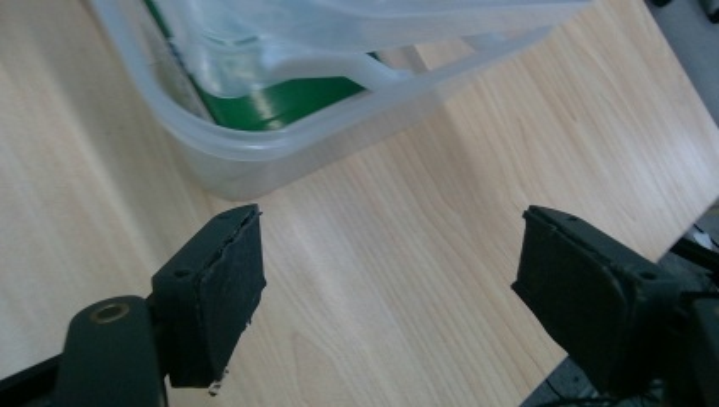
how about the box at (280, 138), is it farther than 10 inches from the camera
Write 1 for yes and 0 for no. 0
